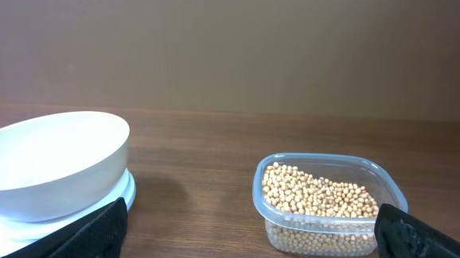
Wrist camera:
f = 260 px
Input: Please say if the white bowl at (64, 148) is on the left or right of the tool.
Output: Left
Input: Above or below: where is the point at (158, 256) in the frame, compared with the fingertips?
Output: Below
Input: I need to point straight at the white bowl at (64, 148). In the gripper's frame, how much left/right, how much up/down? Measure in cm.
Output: 26.8 centimeters left, 11.6 centimeters down
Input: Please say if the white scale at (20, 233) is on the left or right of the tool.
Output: Left
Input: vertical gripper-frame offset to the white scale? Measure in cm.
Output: 14.2 centimeters down
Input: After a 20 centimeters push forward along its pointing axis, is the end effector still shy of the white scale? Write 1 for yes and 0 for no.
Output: 0
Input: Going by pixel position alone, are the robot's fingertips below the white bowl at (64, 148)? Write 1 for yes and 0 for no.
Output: 1
